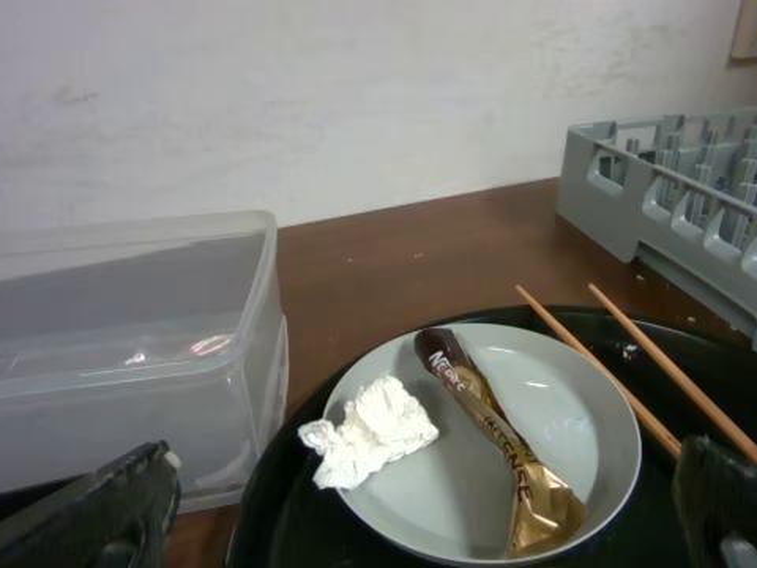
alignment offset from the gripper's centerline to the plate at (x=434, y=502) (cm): 0.3 right, then 16.0 down
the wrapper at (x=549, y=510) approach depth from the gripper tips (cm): 10.2
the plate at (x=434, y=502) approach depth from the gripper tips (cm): 13.1
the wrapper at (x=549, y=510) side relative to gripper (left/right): right
